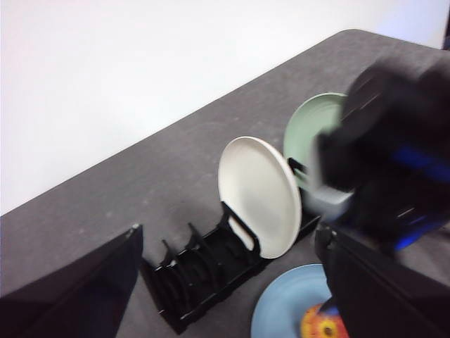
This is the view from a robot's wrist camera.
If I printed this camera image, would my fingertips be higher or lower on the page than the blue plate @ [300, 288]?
higher
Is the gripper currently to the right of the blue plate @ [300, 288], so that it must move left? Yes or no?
no
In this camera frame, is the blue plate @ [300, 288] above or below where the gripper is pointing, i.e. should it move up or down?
down
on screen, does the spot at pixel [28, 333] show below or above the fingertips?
below
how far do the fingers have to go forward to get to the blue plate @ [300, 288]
roughly 0.277 meters
